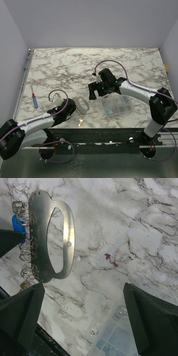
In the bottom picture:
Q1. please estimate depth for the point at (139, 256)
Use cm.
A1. 19.1 cm

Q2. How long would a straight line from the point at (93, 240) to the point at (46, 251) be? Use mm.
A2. 87 mm

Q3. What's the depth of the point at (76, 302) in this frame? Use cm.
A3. 24.9 cm

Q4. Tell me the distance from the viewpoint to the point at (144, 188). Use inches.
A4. 6.7 in

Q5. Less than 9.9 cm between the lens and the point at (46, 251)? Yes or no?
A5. no

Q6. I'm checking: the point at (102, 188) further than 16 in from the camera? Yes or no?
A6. no

